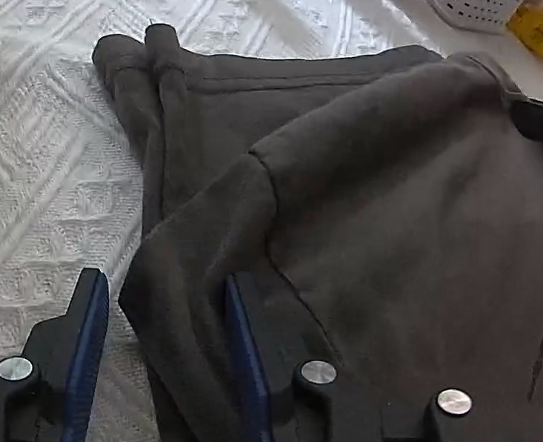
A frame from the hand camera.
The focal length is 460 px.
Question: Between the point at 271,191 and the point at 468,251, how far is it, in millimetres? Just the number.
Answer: 91

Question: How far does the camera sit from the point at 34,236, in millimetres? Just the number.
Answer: 121

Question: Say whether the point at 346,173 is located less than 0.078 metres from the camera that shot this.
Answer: no

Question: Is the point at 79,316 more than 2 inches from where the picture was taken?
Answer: yes

